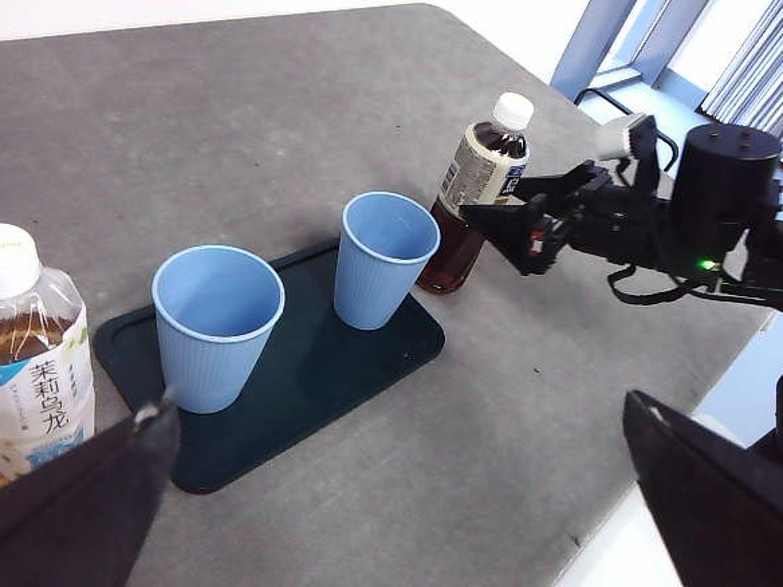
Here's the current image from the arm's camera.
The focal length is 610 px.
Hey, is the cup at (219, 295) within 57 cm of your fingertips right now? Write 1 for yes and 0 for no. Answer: 1
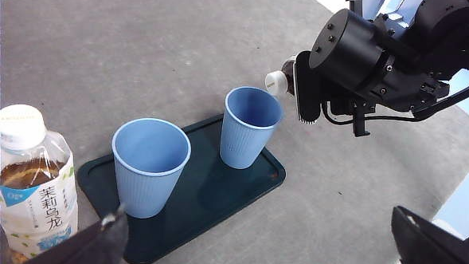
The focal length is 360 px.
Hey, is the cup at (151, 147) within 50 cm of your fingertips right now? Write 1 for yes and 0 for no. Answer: 1
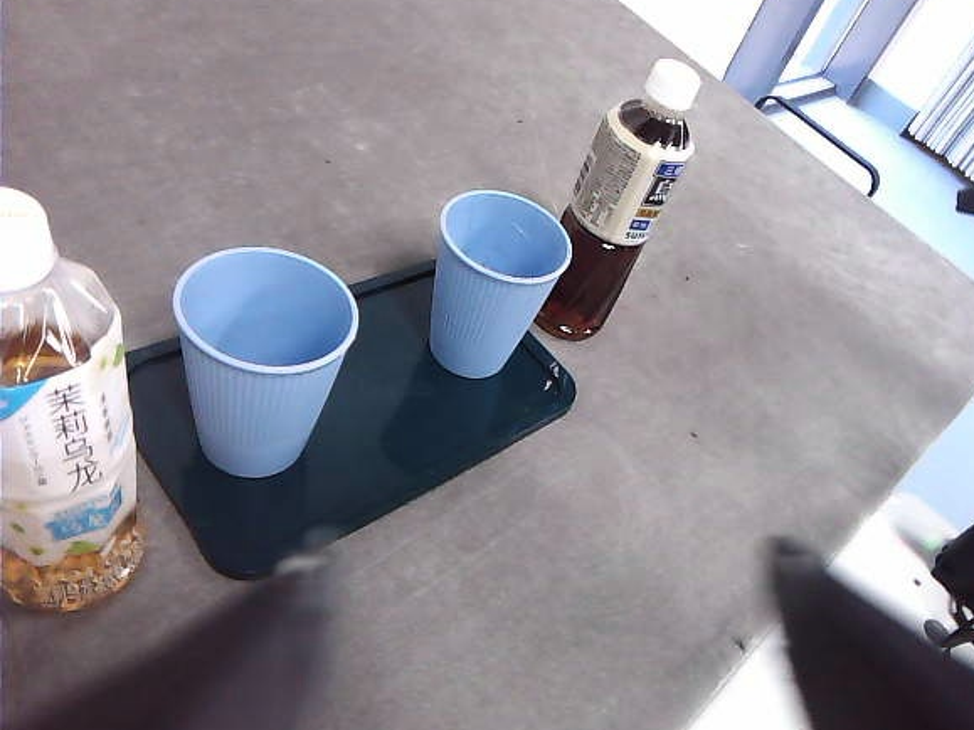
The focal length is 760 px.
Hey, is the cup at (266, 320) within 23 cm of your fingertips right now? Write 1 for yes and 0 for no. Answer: 0
